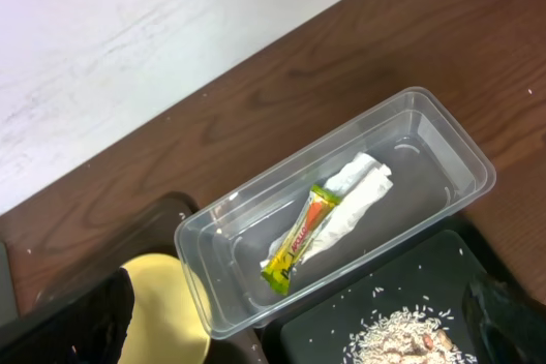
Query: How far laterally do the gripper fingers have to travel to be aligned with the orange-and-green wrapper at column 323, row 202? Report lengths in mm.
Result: right: 35mm
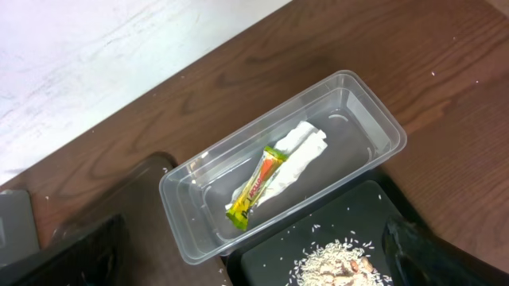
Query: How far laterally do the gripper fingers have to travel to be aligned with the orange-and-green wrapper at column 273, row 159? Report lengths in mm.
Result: right: 32mm
